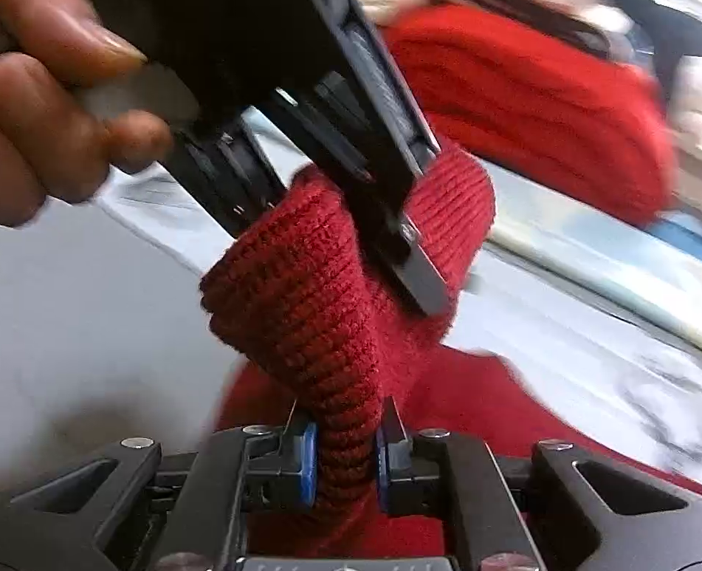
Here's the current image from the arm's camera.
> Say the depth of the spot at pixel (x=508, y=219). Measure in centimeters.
75.8
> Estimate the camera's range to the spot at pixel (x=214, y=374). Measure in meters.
0.397
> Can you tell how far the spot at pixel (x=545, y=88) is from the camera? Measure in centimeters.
80.1
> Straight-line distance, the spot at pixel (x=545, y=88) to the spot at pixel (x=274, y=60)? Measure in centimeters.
76.8
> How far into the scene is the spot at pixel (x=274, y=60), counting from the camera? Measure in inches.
6.0
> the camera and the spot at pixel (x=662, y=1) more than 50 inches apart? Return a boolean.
false
